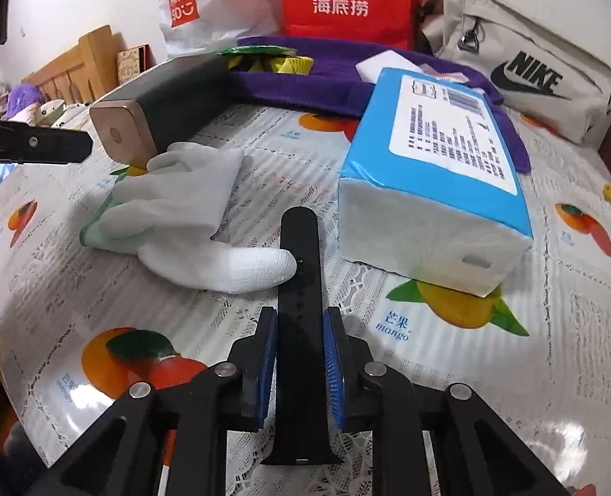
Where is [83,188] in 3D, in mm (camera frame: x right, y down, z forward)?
(-201, -53, 192)

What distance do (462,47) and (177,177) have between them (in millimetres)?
421

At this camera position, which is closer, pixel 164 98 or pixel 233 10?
pixel 164 98

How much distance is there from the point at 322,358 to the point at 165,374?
0.07m

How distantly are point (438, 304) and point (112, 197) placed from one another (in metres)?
0.22

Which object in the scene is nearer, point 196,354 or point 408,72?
point 196,354

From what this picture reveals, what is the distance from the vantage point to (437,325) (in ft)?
0.40

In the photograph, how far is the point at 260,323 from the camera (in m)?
0.10

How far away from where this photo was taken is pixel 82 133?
4.34 inches

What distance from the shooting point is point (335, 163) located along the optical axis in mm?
198

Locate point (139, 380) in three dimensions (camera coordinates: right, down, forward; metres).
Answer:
(-0.078, 0.063, 0.106)

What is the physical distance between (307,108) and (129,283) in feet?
0.70

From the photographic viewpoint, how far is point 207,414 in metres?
0.06

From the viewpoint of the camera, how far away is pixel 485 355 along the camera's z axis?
109 millimetres

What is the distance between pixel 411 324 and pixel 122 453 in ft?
0.40

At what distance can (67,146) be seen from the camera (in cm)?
10.5

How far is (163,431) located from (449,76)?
0.36 metres

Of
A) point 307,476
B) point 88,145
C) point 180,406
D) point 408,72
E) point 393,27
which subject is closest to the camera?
point 180,406

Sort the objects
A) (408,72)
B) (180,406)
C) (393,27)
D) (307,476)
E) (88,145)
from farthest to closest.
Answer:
(393,27) → (408,72) → (88,145) → (307,476) → (180,406)

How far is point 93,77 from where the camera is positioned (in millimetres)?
649

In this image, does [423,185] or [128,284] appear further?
[128,284]

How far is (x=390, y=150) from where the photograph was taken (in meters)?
0.11

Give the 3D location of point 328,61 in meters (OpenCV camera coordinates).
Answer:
(0.035, -0.278, 0.351)
